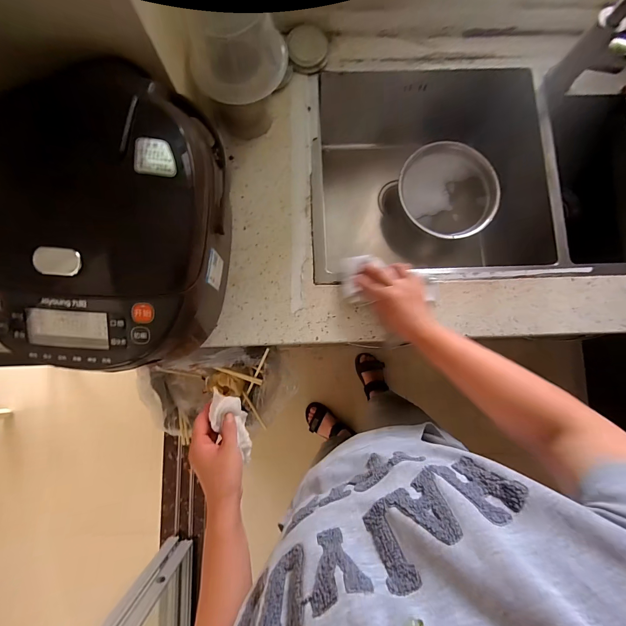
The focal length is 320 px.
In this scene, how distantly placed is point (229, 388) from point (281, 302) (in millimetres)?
248

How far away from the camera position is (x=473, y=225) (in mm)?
712

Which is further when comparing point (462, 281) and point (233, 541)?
point (462, 281)

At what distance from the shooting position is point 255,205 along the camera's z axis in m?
0.57

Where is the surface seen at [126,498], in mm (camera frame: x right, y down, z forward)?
(-933, 929, 1605)

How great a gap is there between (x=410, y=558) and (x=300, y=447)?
3.508 ft

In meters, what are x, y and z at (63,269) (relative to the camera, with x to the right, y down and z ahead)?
(-0.258, -0.045, 0.332)

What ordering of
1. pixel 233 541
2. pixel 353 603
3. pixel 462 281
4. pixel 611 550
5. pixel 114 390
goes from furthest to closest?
pixel 114 390 → pixel 462 281 → pixel 233 541 → pixel 353 603 → pixel 611 550

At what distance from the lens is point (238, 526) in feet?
1.25

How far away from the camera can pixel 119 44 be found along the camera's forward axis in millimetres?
455

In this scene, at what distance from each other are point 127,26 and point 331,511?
0.67 metres

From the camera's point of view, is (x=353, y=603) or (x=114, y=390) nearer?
(x=353, y=603)

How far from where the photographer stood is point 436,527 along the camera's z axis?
22.7 centimetres

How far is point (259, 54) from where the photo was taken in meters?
0.46

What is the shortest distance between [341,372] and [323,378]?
7.7 cm

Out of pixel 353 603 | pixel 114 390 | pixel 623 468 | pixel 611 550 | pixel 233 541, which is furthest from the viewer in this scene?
pixel 114 390

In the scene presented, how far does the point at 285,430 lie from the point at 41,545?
1.21m

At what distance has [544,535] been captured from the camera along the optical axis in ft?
0.66

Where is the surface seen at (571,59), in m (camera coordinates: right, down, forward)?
(0.448, -0.439, 0.557)

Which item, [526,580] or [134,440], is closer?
[526,580]

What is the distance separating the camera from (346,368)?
1.35 m

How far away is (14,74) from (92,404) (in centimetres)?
139.4

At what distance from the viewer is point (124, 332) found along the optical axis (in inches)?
13.73
